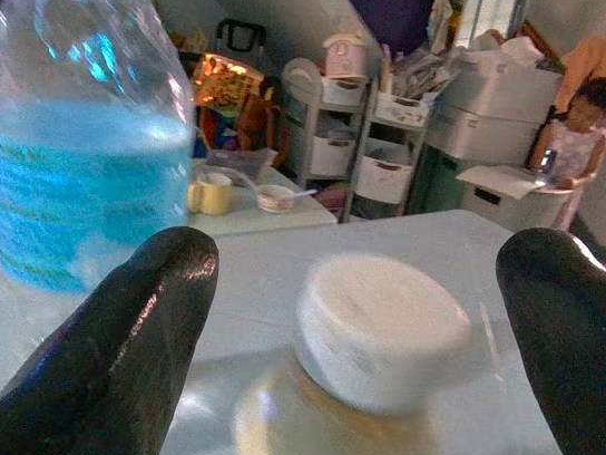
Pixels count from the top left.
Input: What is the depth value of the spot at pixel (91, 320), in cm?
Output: I'd estimate 6.6 centimetres.
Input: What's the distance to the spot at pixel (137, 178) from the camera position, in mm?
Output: About 137 millimetres.
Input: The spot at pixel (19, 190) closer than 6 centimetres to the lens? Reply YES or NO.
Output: NO
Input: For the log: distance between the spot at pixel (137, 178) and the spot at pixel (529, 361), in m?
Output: It comes to 0.114 metres.
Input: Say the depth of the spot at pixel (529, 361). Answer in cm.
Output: 8.7 centimetres, roughly.
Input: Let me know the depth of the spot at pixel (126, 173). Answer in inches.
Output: The camera is 5.3 inches from the spot at pixel (126, 173).
